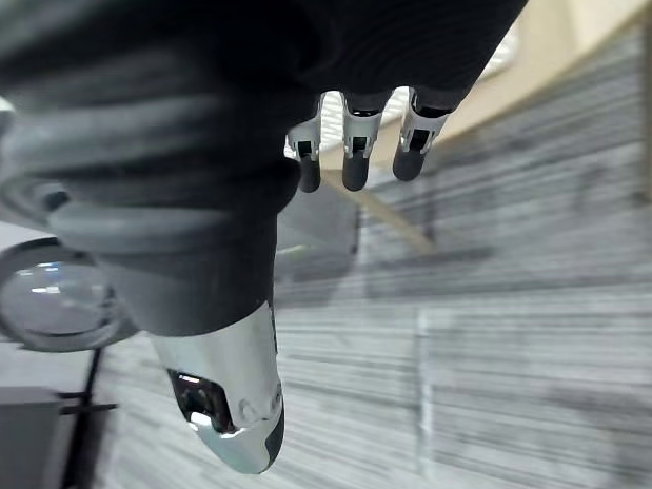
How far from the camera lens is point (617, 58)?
596 mm

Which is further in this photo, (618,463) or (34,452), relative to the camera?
(34,452)

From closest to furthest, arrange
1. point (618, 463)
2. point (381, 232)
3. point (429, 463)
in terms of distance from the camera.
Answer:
point (618, 463), point (429, 463), point (381, 232)

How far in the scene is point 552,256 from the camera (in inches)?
22.86

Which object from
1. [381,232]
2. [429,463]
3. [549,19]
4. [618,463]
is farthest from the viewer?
[381,232]

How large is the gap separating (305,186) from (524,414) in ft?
1.994

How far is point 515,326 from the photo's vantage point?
1.937 ft

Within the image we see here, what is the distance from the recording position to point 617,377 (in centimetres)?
47.0

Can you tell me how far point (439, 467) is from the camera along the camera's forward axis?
603 mm

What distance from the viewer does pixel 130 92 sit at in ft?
0.143

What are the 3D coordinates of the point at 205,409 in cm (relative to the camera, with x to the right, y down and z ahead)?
(-3.0, 4.1, 7.7)

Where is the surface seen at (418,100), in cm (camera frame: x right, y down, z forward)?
(3.0, -4.6, 10.4)

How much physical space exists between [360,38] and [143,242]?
0.169 feet

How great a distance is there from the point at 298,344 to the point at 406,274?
16.98 inches

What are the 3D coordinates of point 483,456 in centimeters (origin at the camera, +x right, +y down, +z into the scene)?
(28.3, 38.1, 55.8)

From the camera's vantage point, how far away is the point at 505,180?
0.685 meters

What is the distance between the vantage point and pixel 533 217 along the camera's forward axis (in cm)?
62.3

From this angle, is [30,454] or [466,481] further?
[30,454]

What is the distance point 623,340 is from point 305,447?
2.466 feet

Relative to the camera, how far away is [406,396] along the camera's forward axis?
0.698 metres

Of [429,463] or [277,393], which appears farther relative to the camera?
[429,463]

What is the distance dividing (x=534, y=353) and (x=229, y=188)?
0.662 m

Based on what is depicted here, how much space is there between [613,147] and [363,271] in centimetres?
56.9
